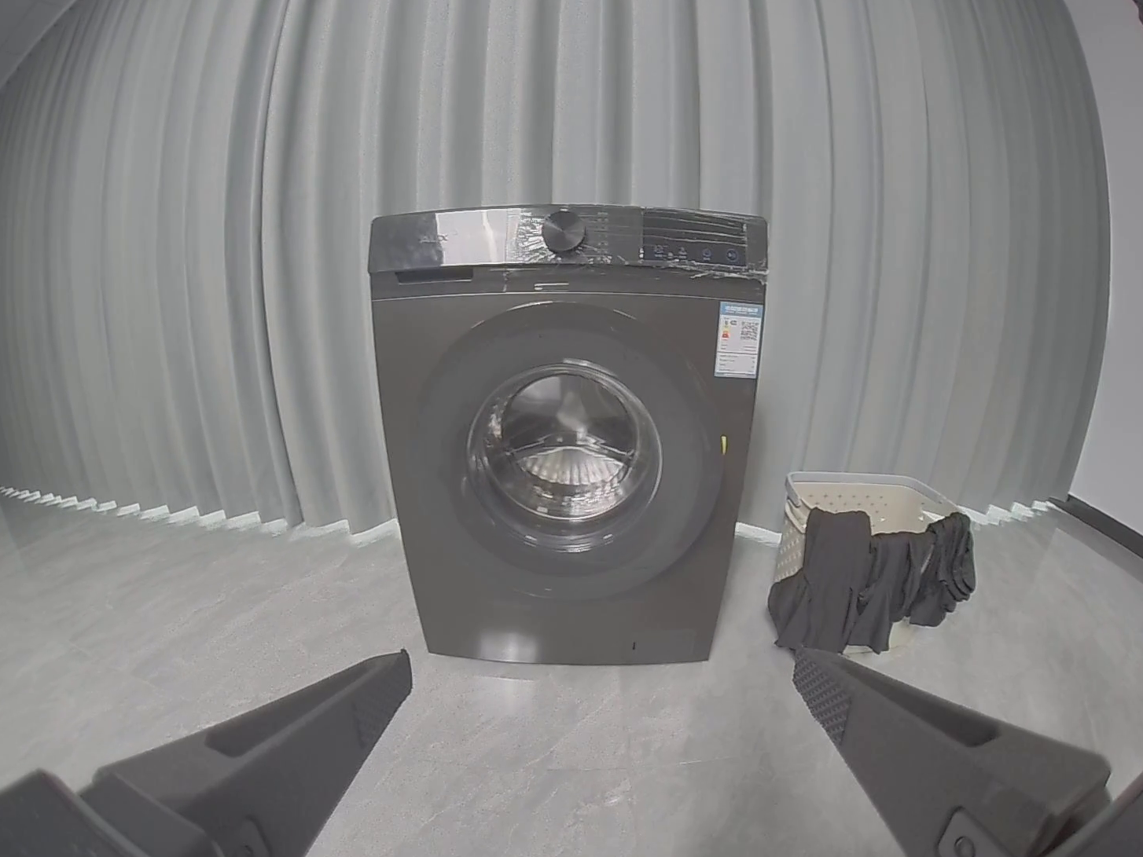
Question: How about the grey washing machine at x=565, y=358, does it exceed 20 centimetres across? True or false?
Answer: True.

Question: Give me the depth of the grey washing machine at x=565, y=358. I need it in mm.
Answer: About 571 millimetres.

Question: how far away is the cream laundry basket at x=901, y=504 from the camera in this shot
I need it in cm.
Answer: That's 88.9 centimetres.

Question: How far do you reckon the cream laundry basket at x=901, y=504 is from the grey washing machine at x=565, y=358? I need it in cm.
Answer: Close to 92.3 centimetres.

